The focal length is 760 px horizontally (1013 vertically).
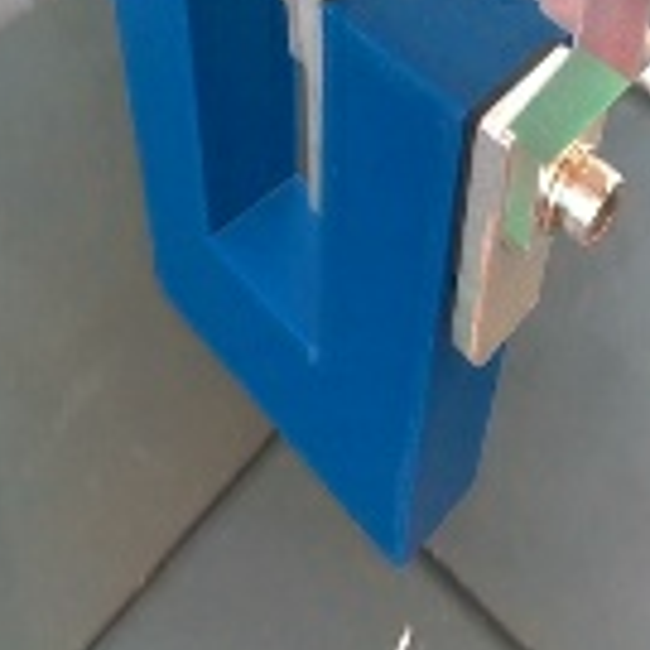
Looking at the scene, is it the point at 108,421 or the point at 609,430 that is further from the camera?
the point at 108,421

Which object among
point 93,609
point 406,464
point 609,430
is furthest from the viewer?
point 93,609

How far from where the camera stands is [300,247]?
0.199 m

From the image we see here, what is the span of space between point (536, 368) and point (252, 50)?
0.232m

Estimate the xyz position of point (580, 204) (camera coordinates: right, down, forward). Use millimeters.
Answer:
(39, -14, 115)

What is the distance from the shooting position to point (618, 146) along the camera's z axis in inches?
13.75

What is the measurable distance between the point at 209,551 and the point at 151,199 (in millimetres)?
224

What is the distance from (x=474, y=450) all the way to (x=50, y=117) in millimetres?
271

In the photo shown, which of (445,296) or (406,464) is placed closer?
(445,296)

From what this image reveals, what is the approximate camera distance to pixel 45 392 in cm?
36.8

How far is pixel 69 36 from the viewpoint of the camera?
38.0 centimetres

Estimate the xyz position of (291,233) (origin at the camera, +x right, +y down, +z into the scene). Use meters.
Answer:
(-0.009, -0.018, 0.202)

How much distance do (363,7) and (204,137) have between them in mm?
63

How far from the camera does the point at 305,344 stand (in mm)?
181

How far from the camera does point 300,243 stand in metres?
0.201

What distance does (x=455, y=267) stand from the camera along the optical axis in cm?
13.6

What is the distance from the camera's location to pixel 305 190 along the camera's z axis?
0.211 m

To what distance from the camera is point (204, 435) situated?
0.413m

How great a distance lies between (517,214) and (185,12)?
8.5 centimetres

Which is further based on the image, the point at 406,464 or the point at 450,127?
the point at 406,464

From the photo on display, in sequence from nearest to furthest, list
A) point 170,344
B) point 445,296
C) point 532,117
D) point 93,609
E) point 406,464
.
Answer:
point 532,117
point 445,296
point 406,464
point 93,609
point 170,344

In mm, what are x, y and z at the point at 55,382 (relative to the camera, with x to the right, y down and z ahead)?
(-129, 21, 371)
